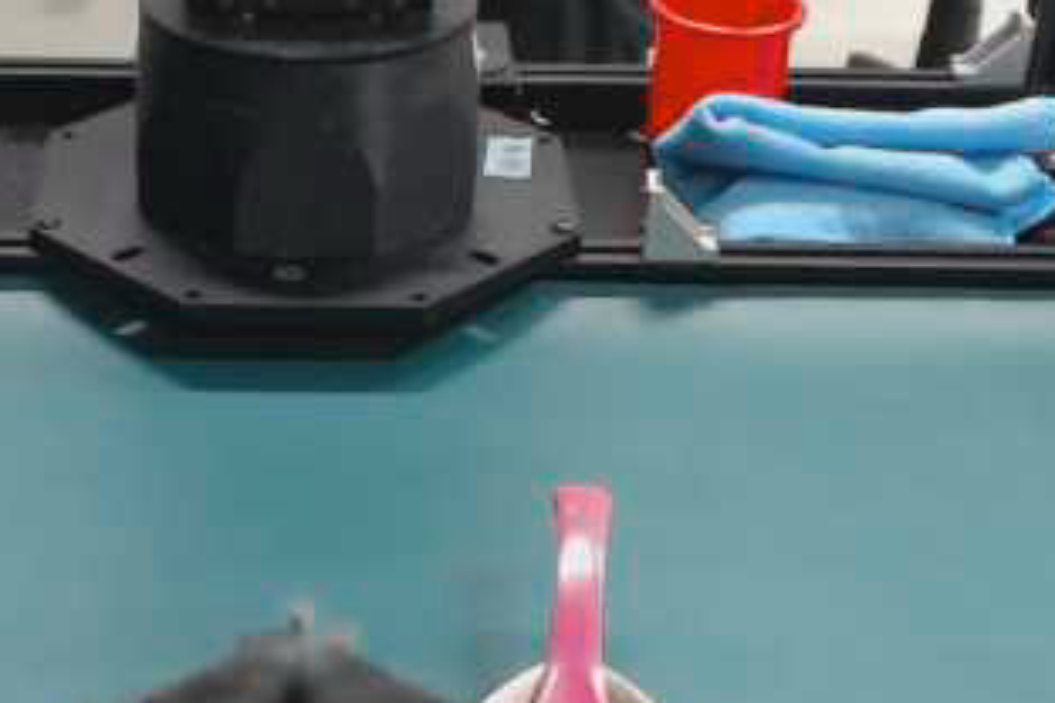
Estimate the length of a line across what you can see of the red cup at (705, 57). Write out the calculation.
Real span ≈ 5.9 cm
Edges: (647, 57), (789, 57)
Apparent span = 789 - 647 = 142 px
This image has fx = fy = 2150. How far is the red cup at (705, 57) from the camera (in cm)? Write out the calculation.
Depth = focal length * real span / apparent span = 2150 * 5.9 / 142 = 89.3 cm
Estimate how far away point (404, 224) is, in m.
0.781
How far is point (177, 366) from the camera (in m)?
0.763
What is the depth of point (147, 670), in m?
0.616
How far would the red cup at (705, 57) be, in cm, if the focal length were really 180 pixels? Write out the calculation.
Depth = focal length * real span / apparent span = 180 * 5.9 / 142 = 7.5 cm
